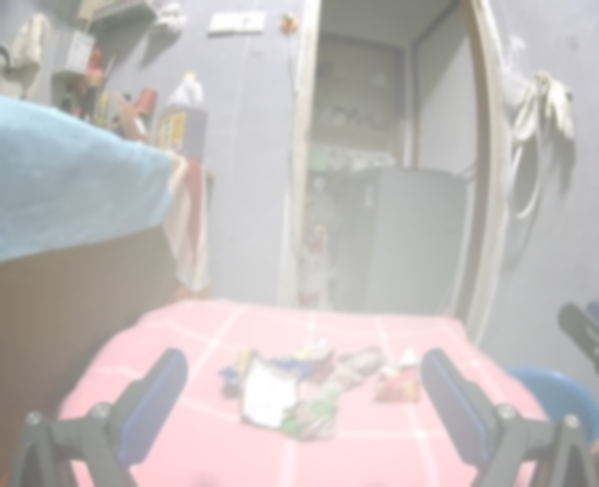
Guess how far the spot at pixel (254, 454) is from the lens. The depth is 0.152 meters.
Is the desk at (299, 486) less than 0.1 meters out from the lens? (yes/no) no
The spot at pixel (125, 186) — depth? 0.279 meters, roughly.
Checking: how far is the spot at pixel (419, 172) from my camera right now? Estimated at 1.129 meters.
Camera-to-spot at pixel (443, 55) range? I'd estimate 1.303 meters.
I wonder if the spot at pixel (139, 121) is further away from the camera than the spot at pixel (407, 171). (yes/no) no
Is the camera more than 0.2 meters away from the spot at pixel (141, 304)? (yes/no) yes
